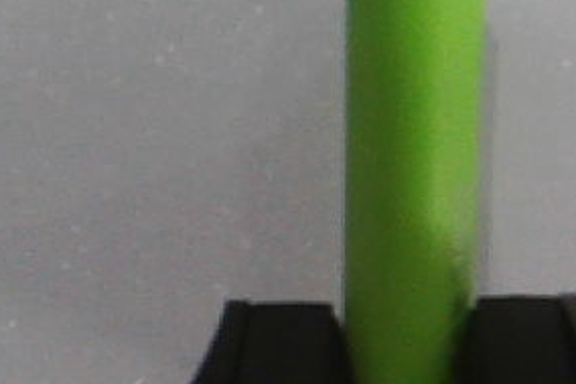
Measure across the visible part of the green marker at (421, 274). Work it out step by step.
Physical size ≈ 1.4 cm
Endpoints: (343, 273), (476, 275)
Size in the image = √((476 - 343)² + (275 - 273)²) = 133 px
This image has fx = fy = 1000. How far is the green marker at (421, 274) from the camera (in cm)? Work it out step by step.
Distance from the camera = focal length · physical size / size in the image = 1000 · 1.4 / 133 = 10.5 cm
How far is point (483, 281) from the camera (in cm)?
12.6
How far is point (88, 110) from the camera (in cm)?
12.5
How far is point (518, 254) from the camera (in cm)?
12.6
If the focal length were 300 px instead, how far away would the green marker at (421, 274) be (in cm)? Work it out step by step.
Distance from the camera = focal length · physical size / size in the image = 300 · 1.4 / 133 = 3.2 cm
